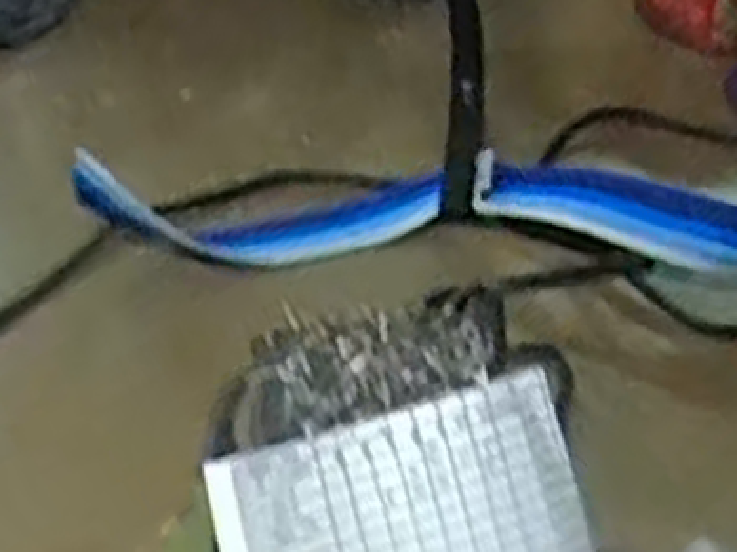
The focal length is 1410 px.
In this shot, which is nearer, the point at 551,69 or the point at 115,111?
the point at 115,111

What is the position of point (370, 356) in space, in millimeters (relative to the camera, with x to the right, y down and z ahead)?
(1, 24, 414)

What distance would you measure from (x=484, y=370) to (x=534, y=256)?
0.720 feet

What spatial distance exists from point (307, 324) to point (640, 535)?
6.13 inches

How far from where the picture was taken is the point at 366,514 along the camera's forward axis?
1.284 feet

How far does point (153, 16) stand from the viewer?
0.83 meters

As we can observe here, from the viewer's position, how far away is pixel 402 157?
697mm

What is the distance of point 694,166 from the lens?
2.389 ft

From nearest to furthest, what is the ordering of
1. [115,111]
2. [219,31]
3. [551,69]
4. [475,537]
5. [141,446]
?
[475,537] → [141,446] → [115,111] → [219,31] → [551,69]

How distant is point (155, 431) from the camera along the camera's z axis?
1.762 feet

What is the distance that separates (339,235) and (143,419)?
0.14 metres

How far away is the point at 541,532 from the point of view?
0.40m

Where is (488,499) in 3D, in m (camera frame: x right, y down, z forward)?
(0.034, 0.063, 0.400)

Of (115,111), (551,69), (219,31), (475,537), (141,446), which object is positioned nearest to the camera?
(475,537)

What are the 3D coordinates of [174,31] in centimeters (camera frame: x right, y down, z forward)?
(-11.2, -14.1, 81.6)

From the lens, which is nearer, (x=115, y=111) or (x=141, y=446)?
(x=141, y=446)

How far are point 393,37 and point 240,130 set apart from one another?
13.6 centimetres

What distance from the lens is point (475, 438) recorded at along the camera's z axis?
0.40 meters

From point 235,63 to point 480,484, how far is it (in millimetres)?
446

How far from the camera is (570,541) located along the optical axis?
0.41 metres

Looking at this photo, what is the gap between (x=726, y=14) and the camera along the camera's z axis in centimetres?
79.6

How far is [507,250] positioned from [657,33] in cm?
26.1

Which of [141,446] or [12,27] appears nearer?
[141,446]
